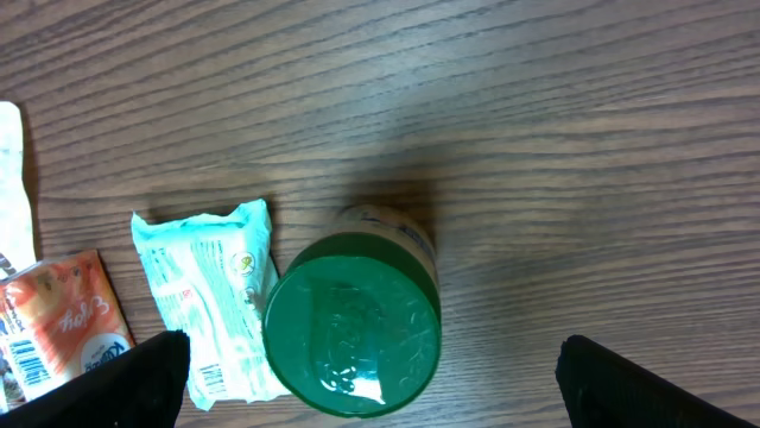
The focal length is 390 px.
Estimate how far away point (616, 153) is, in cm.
19.1
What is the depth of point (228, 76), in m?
0.20
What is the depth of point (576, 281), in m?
0.21
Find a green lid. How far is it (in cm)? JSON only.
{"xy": [352, 325], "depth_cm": 13.2}
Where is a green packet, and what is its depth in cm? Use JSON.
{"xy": [204, 251], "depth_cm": 19.7}
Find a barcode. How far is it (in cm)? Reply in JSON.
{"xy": [27, 360], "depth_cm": 19.4}
